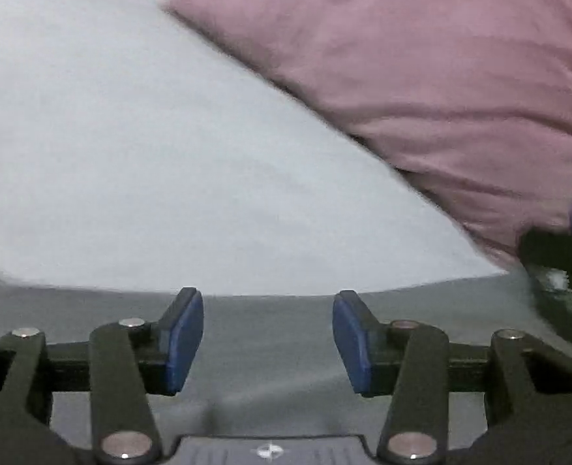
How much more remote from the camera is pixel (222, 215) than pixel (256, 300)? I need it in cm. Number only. 5.6
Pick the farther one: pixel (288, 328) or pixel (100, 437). pixel (288, 328)
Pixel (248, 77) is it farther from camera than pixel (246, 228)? Yes
